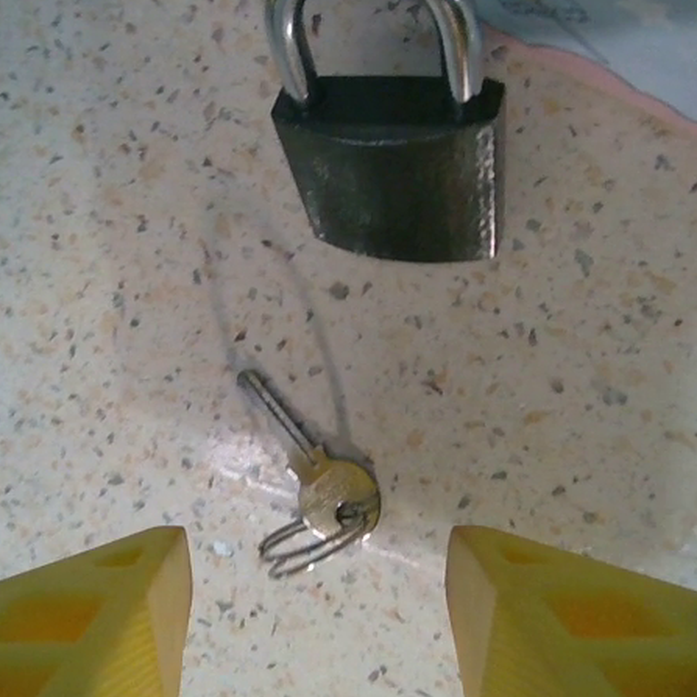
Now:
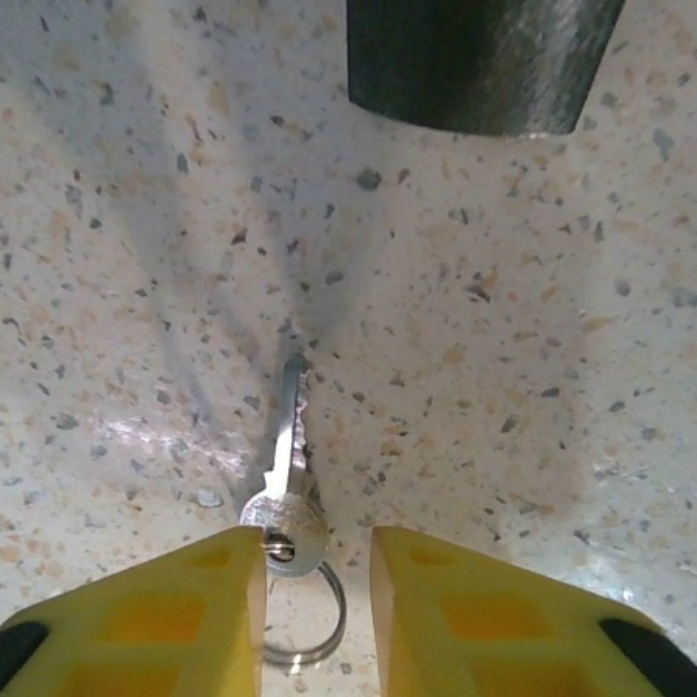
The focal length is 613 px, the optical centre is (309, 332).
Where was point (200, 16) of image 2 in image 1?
[207, 163]
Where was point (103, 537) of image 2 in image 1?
hidden
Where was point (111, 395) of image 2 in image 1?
[148, 459]
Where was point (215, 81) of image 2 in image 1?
[221, 211]
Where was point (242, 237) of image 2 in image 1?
[242, 336]
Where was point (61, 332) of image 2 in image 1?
[111, 407]
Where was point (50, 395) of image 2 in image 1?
[103, 457]
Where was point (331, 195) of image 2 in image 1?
[310, 304]
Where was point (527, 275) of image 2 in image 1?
[473, 372]
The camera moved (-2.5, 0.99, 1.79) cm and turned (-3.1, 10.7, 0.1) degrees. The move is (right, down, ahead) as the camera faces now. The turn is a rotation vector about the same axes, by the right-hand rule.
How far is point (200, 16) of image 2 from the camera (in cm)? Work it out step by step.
Match in image 1: (207, 163)
Lens distortion: small
Corrected for the turn = (207, 163) rotated by (3.1, -10.7, -0.1) degrees = (81, 117)
Parallax in x = 81 - 200 = -119 px
Pixels from centre = 81 - 309 = -228 px
Depth = (focal length · move right - pixels from centre · move ahead) / parallax = (613 · (-2.5) - (-228) · 1.79) / (-119) = (-1532.5 - (-408.12)) / (-119) = -1124.38 / (-119) = 9.4 cm
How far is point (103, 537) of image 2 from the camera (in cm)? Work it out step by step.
Match in image 1: hidden, so can't triangulate
Depth ≈ 11.7 cm
